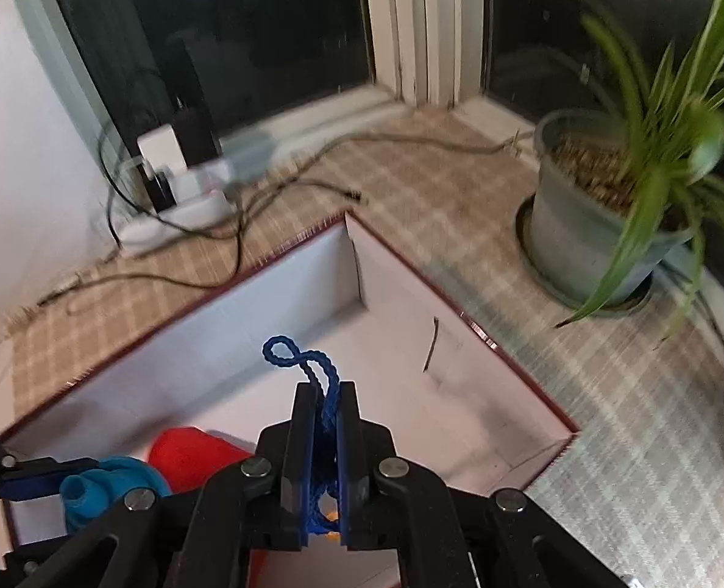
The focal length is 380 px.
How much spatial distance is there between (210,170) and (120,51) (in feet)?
0.591

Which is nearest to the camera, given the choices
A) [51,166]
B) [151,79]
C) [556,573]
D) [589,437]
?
[556,573]

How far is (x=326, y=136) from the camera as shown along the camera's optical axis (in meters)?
0.460

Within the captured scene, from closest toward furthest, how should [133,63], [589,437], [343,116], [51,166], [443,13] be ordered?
[589,437], [51,166], [133,63], [443,13], [343,116]

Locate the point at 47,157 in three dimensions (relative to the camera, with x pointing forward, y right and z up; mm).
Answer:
(259, -309, 140)

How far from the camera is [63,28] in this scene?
21.1 cm

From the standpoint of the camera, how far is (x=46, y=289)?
34.5 centimetres

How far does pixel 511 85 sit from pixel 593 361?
1.185 feet

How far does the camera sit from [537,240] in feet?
0.983

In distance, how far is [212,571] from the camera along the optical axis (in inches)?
1.76

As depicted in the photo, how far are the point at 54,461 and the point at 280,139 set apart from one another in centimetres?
43.0

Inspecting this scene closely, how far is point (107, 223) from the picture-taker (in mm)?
356

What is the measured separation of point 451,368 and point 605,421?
0.143m

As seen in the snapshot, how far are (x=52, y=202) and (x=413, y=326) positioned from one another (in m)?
0.383

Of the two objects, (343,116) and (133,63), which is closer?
(133,63)

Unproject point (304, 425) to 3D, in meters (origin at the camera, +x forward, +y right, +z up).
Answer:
(0.093, -0.015, -0.034)

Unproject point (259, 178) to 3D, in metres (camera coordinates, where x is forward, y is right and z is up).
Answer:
(0.425, -0.120, 0.139)

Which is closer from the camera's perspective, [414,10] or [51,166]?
[51,166]

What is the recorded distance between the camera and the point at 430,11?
371 mm

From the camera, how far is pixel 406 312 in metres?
0.245

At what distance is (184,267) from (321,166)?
0.197 meters

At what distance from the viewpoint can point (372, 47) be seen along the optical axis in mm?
451

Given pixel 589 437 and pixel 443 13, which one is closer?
pixel 589 437
